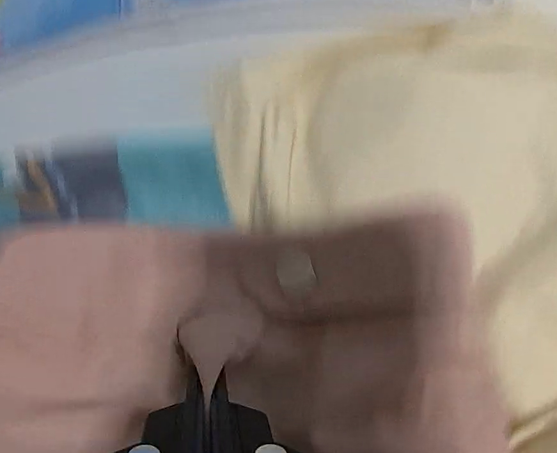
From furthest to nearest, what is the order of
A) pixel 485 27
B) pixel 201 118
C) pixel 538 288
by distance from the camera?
pixel 201 118 → pixel 485 27 → pixel 538 288

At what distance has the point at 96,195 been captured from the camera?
13.65 inches

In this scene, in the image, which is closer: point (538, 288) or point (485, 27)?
point (538, 288)

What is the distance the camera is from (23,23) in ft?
0.876

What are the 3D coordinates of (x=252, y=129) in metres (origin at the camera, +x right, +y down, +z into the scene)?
(-0.014, -0.056, 0.221)

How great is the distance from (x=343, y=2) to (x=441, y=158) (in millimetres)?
128

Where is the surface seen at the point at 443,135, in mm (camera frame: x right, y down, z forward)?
(78, -44, 171)

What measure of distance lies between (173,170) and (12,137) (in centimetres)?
19.8

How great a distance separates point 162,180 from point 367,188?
20.1 centimetres

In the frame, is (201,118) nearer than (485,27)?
No

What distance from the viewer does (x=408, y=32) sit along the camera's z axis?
213 millimetres

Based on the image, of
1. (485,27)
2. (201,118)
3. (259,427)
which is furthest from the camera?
(201,118)

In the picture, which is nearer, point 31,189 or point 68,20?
point 68,20

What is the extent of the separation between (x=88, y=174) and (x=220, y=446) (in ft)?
1.082

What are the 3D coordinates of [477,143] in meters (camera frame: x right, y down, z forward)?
(0.093, -0.041, 0.164)

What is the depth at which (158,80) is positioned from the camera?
0.281 meters

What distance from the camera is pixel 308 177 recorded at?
19.4 cm

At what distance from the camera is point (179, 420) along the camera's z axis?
0.266 feet

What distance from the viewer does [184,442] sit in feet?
0.240

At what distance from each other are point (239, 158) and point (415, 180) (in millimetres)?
99

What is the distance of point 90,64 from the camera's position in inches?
11.22

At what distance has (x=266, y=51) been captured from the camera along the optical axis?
25.0 centimetres

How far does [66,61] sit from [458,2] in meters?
0.305
